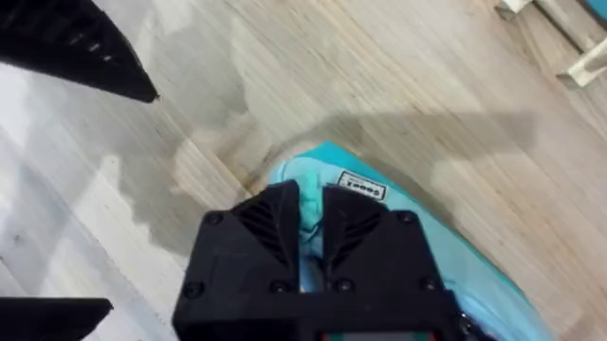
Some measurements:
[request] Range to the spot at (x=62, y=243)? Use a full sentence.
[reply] The estimated depth of the spot at (x=62, y=243) from the camera is 32 centimeters.
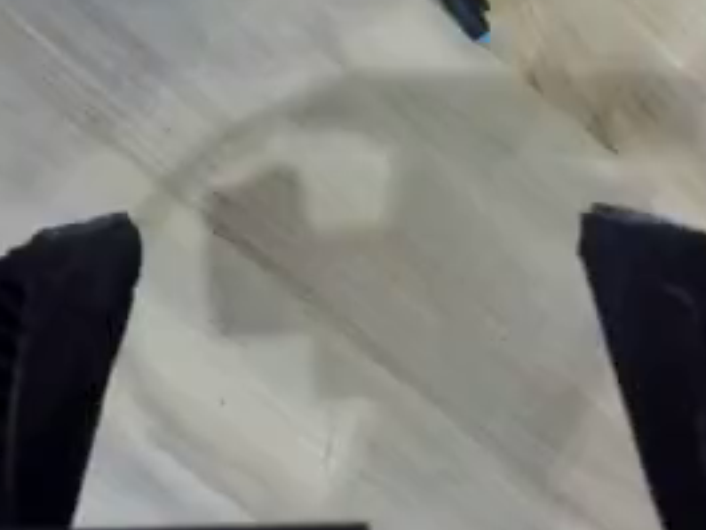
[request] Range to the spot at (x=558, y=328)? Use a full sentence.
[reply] The estimated depth of the spot at (x=558, y=328) from the camera is 44 centimeters.
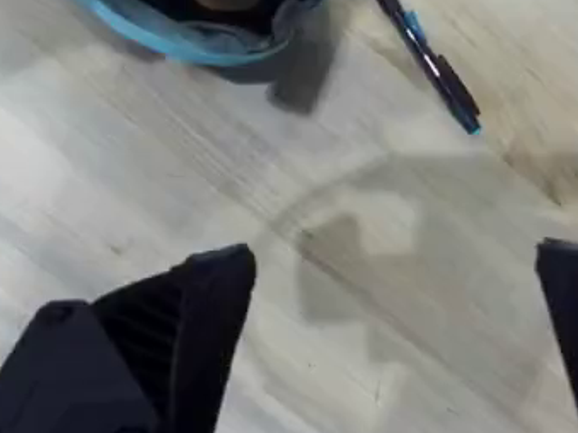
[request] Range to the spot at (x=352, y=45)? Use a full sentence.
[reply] The estimated depth of the spot at (x=352, y=45) from the camera is 41 centimeters.
